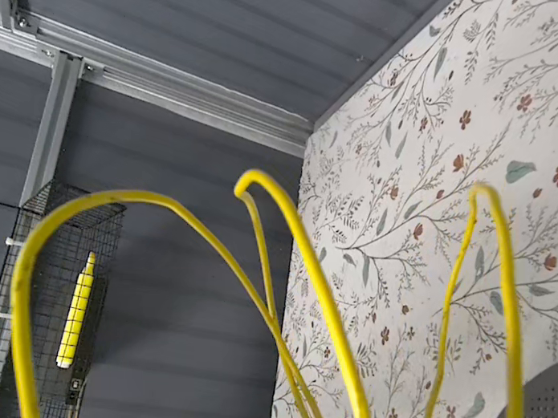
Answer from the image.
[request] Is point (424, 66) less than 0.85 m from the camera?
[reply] yes
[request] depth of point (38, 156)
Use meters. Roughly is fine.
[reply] 0.78 m
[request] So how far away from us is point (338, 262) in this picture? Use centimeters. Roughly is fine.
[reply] 68 cm
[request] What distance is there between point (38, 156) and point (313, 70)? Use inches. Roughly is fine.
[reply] 16 in
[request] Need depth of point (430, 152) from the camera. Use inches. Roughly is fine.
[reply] 22 in
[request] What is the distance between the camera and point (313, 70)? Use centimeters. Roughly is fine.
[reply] 83 cm
